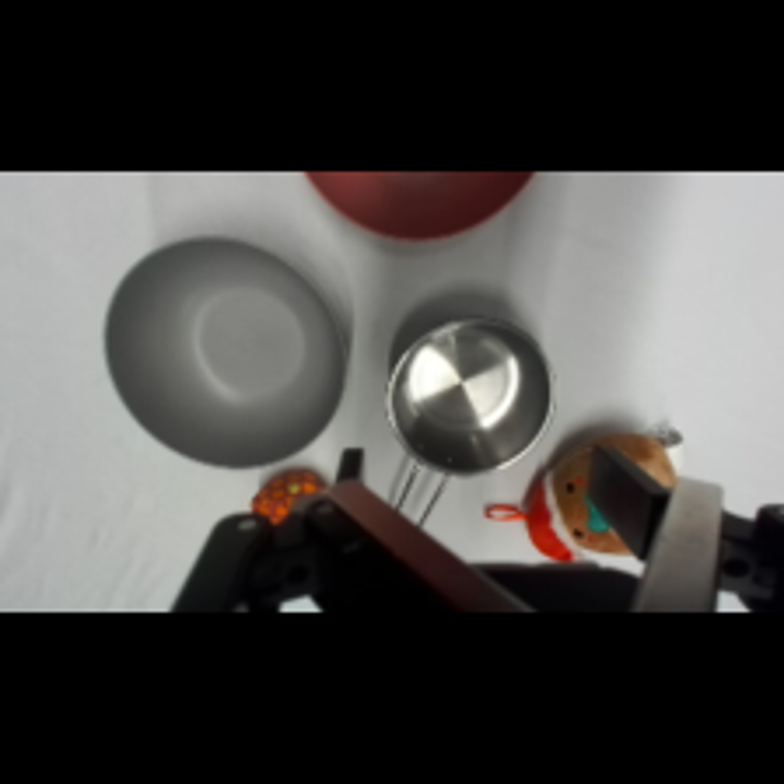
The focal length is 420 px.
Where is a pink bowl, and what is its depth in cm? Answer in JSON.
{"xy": [418, 197], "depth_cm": 32.4}
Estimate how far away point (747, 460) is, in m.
0.41
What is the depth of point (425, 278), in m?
0.35
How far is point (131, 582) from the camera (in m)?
0.45
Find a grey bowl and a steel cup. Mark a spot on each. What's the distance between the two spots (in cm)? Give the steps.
Grey bowl: pixel (225, 351), depth ≈ 36.5 cm
Steel cup: pixel (467, 397), depth ≈ 38.0 cm
Gap in the image plane ≈ 21.5 cm
Depth gap = 38.0 - 36.5 = 1.5 cm
Distance = √(gap in the image plane² + depth gap²) = √(21.5² + 1.5²) = 21.6 cm
